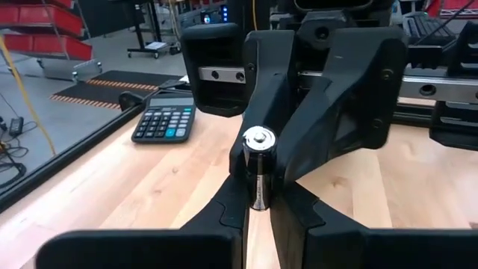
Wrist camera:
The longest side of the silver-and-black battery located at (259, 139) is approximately 1.3 inches.
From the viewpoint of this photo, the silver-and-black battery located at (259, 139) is 3.4 inches away.
